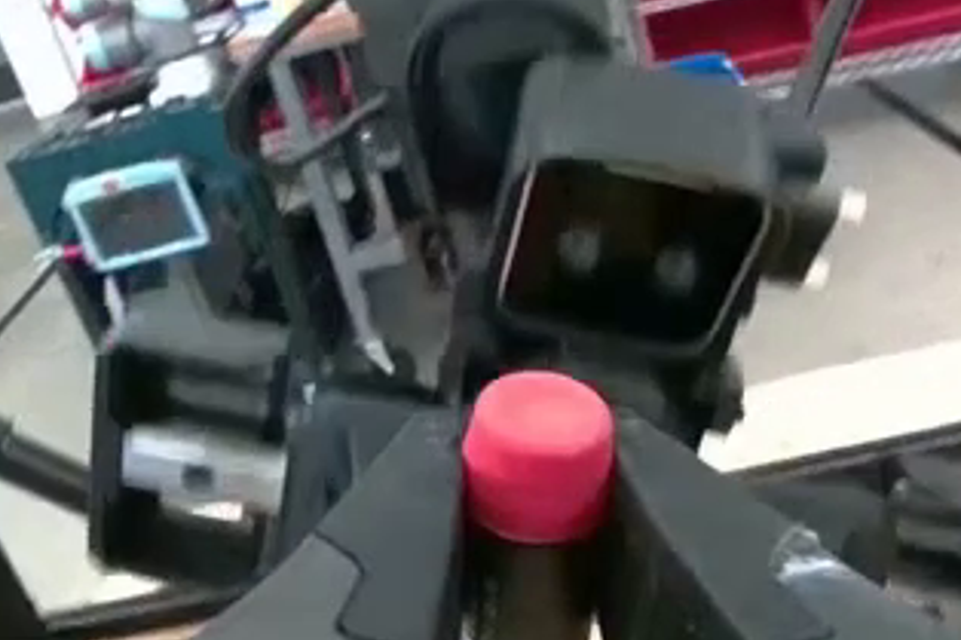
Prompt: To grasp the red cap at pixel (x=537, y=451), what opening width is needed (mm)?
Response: 14mm

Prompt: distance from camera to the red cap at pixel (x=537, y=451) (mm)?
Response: 86mm

